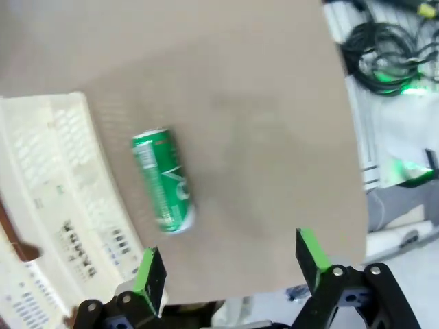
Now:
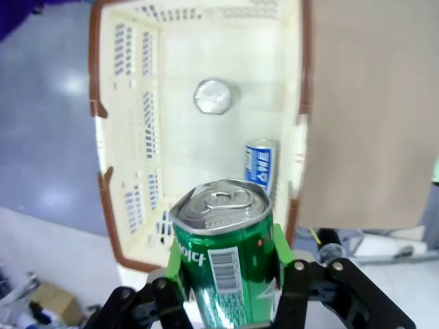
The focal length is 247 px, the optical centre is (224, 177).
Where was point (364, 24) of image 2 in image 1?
[164, 35]
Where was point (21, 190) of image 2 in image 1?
hidden
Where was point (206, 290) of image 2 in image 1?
moved
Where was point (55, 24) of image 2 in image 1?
out of view
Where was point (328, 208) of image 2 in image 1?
[216, 278]
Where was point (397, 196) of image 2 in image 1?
hidden
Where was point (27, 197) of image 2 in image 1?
hidden
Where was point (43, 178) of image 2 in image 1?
hidden
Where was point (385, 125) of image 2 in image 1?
[244, 158]
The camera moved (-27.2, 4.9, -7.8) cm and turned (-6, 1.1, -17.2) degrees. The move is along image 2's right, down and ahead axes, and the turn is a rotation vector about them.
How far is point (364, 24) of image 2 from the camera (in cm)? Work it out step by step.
In image 1: (164, 35)
Lens distortion: too large to triangulate
Depth ~ 33.4 cm
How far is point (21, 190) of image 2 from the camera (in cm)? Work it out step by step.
In image 1: hidden, so can't triangulate
Depth ~ 184.8 cm
